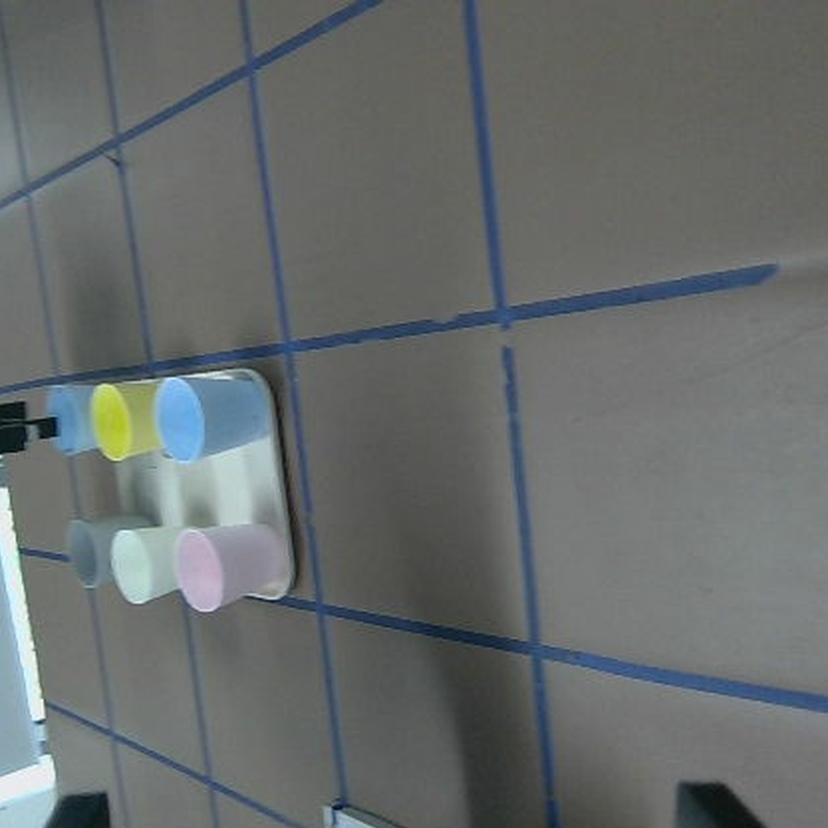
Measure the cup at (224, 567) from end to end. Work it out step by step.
True size ~ 10.6 cm
Edges: (175, 572), (288, 562)
Apparent size = sqrt((288 - 175)**2 + (572 - 562)**2) = 113 px
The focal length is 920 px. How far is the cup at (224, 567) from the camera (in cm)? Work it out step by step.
Depth = focal length * true size / apparent size = 920 * 10.6 / 113 = 86.3 cm
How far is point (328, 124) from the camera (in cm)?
73.3
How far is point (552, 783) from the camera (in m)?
0.673
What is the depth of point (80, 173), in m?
1.050
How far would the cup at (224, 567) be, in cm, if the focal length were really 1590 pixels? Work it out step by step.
Depth = focal length * true size / apparent size = 1590 * 10.6 / 113 = 149.2 cm
